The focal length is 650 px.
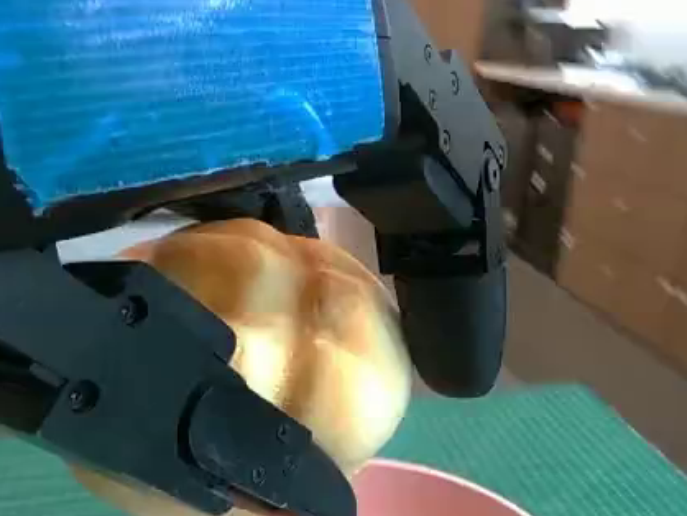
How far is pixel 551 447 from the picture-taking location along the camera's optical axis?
1.610 feet

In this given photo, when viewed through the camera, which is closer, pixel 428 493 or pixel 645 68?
pixel 428 493

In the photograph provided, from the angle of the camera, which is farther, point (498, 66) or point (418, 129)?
point (498, 66)

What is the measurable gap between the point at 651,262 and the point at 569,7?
1484 mm

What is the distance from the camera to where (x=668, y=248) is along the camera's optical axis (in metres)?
2.073

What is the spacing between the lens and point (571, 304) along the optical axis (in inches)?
100.15

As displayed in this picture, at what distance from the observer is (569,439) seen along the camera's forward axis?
502mm

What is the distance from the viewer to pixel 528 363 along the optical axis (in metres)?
2.068

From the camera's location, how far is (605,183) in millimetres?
2373

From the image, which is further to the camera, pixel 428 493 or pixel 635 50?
pixel 635 50

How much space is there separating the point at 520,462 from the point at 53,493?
0.321 meters

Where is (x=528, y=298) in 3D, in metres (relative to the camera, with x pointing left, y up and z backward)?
(-0.753, -0.164, -2.584)

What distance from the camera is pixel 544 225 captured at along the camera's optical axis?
2.819 m

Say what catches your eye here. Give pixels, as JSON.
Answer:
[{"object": "round bread", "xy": [290, 334]}]

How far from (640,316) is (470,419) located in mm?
1933

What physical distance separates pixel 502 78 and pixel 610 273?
134.1cm

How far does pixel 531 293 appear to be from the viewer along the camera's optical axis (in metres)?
2.644

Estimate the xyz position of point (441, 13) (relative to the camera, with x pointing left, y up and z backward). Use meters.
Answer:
(-0.537, 1.336, -3.507)
